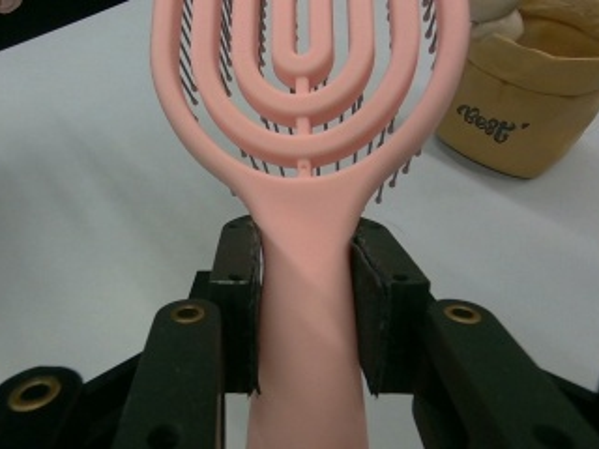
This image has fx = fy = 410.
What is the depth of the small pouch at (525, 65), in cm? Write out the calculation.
Actual size ≈ 6.8 cm
Endpoints: (486, 37), (594, 115)
Apparent size = √((594 - 486)² + (115 - 37)²) = 133 px
Distance from the camera = focal length · actual size / apparent size = 410 · 6.8 / 133 = 21.0 cm
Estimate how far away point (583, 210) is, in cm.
22.0
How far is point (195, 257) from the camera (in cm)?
23.2
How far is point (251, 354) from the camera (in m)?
0.065
